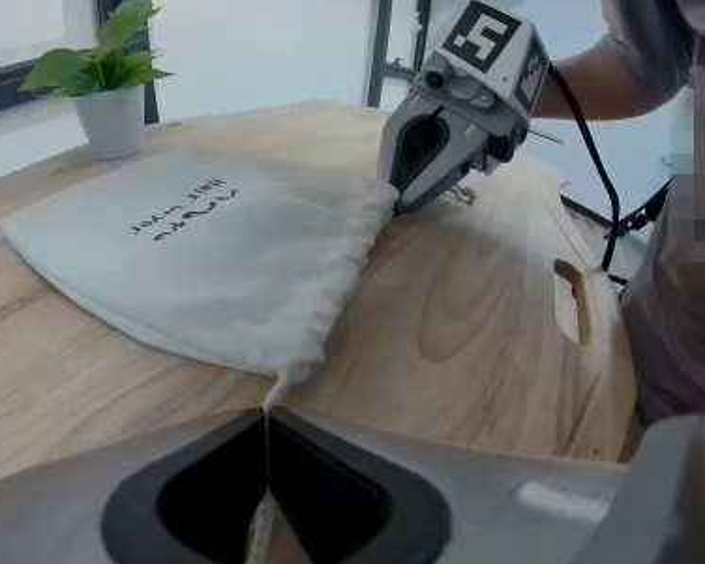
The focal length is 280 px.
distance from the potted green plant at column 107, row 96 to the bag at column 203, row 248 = 12.9 inches
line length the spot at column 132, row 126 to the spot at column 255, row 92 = 35.0 inches
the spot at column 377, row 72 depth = 68.3 inches
